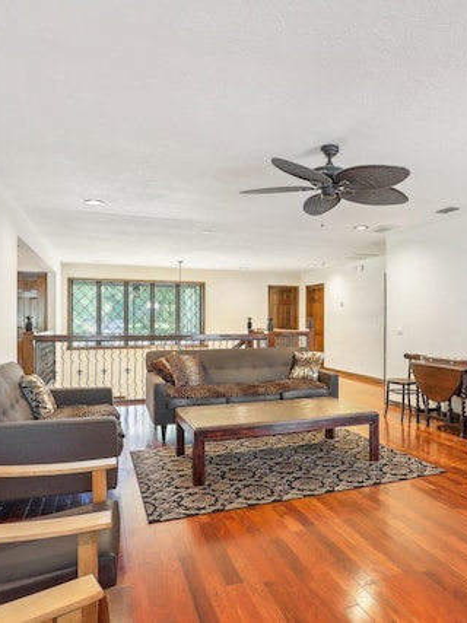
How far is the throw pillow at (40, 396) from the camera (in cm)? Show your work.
Edge pixels: (27, 374), (50, 419)
Actual size ≈ 35.8 cm
Size in pixels = √((50 - 27)² + (419 - 374)²) = 51 px
Focal length ≈ 450 px
Depth = focal length × actual size / size in pixels = 450 × 35.8 / 51 = 315.9 cm
